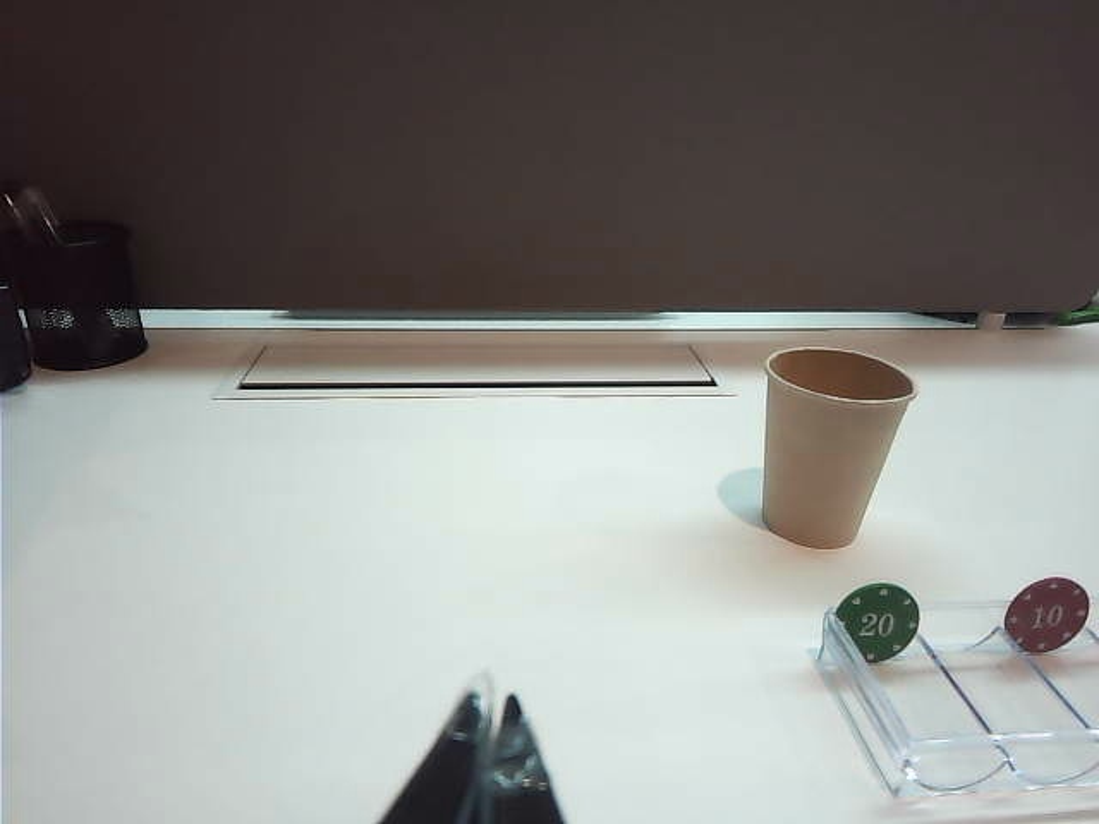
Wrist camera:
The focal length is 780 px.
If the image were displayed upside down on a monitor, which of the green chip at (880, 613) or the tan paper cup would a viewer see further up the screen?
the green chip
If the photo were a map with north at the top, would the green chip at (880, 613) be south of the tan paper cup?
yes
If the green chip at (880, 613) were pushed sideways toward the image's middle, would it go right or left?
left
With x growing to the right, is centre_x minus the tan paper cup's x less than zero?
yes
